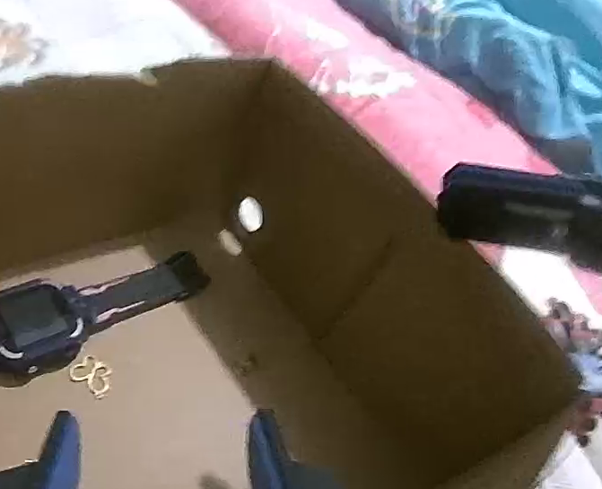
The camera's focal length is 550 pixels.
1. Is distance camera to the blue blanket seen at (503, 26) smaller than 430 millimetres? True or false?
false
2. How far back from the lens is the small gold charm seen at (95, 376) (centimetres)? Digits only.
23.0
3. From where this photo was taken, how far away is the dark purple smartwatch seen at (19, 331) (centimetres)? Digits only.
21.3
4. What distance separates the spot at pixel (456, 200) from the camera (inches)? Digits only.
6.5
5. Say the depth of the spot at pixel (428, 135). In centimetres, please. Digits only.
47.2
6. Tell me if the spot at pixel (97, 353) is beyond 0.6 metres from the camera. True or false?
false
